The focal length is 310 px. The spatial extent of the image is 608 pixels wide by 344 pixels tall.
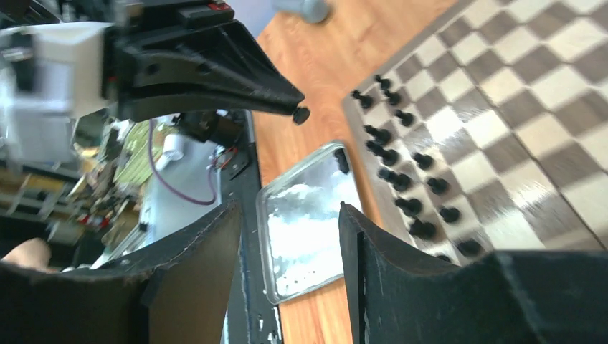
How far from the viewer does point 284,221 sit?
0.47 m

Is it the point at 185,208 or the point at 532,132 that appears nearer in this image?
the point at 532,132

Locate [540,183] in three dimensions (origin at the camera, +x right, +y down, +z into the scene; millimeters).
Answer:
(185, 10, 235)

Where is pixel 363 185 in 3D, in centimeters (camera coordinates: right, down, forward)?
(7.9, 1.9, 38.7)

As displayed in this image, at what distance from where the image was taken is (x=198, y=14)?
201 millimetres

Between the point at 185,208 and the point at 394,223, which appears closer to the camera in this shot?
the point at 394,223

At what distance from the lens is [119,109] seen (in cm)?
19.5

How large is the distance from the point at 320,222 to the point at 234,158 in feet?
0.98

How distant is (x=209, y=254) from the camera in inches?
3.82

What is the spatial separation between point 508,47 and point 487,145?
0.323 feet

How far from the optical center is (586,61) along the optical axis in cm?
24.0

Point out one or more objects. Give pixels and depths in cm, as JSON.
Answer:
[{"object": "board", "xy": [516, 108], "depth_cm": 26.5}]

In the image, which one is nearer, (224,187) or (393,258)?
(393,258)

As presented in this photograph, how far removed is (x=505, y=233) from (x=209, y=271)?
240 millimetres

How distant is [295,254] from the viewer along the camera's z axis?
43.2 cm

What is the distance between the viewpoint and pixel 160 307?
6.4cm

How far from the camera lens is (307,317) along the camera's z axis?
0.39 metres

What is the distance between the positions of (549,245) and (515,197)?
0.04 m
